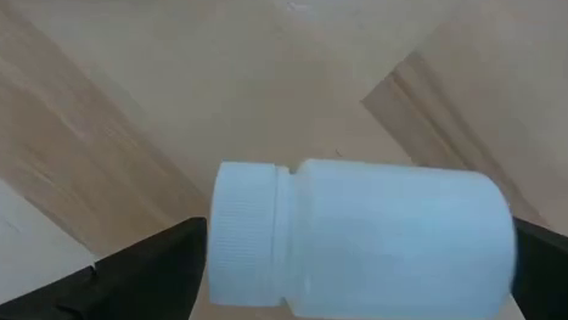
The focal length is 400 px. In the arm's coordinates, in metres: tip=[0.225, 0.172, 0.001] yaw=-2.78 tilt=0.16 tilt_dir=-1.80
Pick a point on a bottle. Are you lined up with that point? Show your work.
Bottle: at (363, 241)
Spot straight below the gripper: (354, 231)
Error right in the image ≈ -0.002 m
Error up in the image ≈ 0.007 m (measured in the arm's xy plane; from this camera angle, the point appears below the landing spot)
Image right, in the arm's axes = (cos(yaw), sin(yaw)) = (cos(-2.78), sin(-2.78)) = (-0.935, -0.354)
Image up, in the arm's axes = (-sin(yaw), cos(yaw)) = (0.354, -0.935)
Move = error right × image right + error up × image up = -0.002 × (-0.935, -0.354) + 0.007 × (0.354, -0.935) = (0.004, -0.006) m
Goal = tip + move = (0.225, 0.172) + (0.004, -0.006) = (0.229, 0.166) m
Length of the move = √(0.004² + (-0.006)²) = 0.007 m
Lined up (within 0.02 m)? 0.007 < 0.02, so yes
